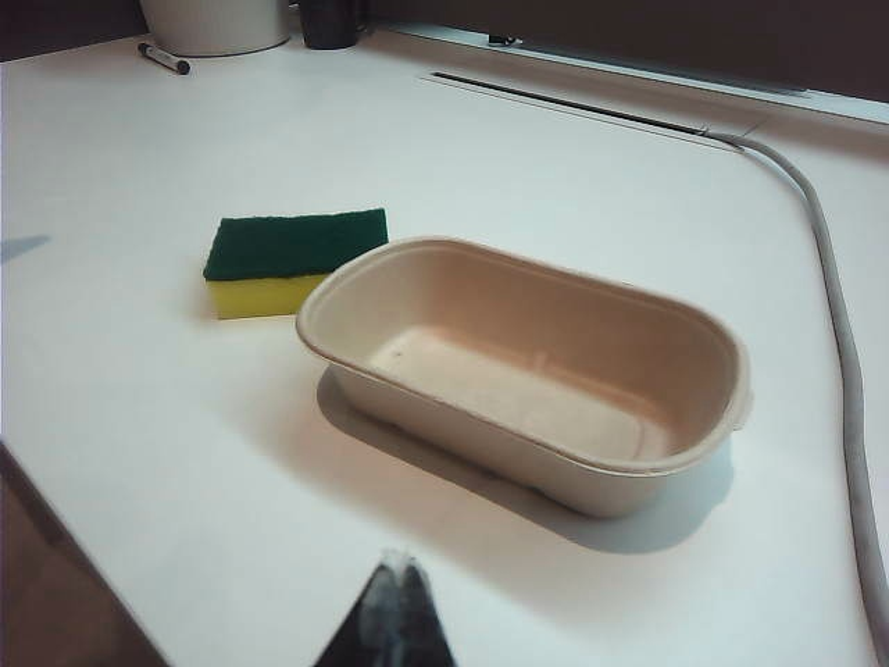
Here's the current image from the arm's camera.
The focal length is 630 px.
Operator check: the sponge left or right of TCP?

Left

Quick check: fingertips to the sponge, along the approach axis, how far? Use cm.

Roughly 26.0cm

